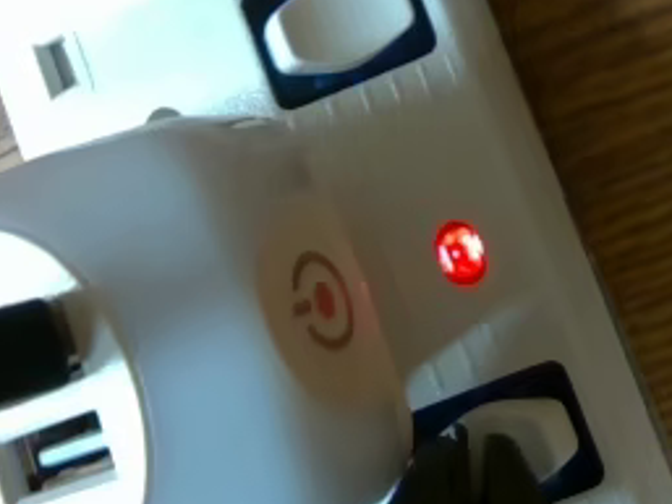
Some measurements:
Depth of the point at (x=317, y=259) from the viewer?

8.2 centimeters or so.

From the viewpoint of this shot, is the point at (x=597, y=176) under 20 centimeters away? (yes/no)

yes

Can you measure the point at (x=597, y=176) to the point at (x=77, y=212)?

Best guess: 6.5 centimeters.

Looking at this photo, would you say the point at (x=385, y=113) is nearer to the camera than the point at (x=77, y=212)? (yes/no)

no

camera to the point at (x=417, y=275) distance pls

Depth: 9.9 centimeters.

